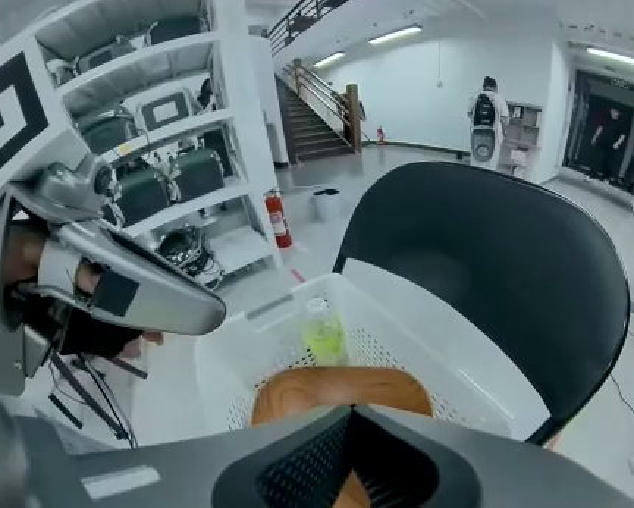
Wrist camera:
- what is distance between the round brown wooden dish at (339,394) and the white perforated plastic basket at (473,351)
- 0.204 m.
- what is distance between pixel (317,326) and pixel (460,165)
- 0.293 m.
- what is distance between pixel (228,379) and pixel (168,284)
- 0.278 m.
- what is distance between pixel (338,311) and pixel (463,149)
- 4.346 m.
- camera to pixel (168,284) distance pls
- 0.114 m.
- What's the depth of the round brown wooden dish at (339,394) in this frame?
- 0.290 m.
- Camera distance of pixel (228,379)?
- 0.315 m.
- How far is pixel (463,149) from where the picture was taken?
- 3.327 m.
